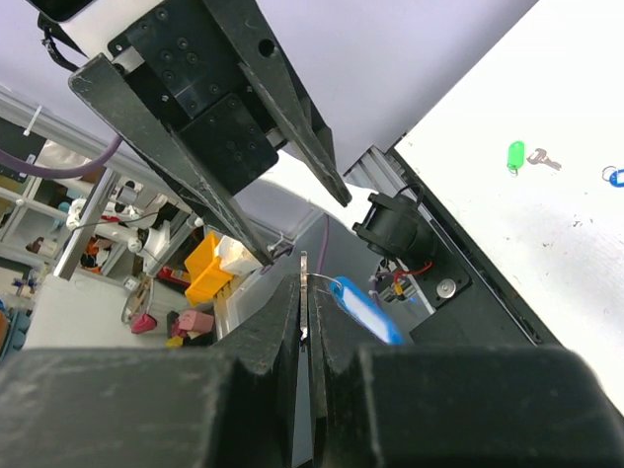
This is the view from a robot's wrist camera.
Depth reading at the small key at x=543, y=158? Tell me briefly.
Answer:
Maybe 55 centimeters.
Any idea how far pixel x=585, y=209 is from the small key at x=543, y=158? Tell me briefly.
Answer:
That's roughly 10 centimeters.
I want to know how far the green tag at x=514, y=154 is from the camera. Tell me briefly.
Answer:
58 centimeters from the camera.
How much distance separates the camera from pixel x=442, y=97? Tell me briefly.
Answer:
I'd say 80 centimeters.
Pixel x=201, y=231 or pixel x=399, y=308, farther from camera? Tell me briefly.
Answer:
Farther: pixel x=201, y=231
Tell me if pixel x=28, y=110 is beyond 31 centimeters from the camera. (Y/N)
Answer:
Y
